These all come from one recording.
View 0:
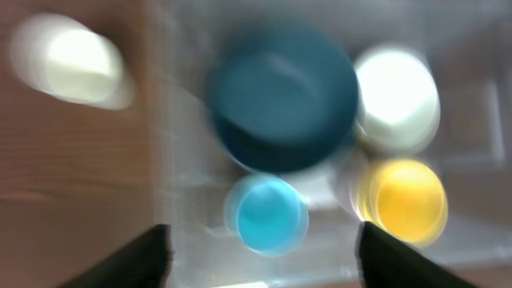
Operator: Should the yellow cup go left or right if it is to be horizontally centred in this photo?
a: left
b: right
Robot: a
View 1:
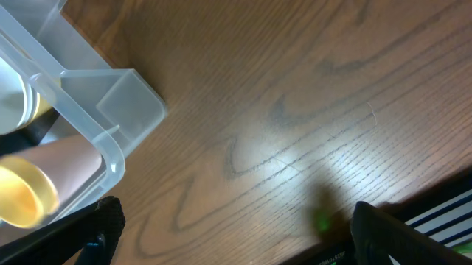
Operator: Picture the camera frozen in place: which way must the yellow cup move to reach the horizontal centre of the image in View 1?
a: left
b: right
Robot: b
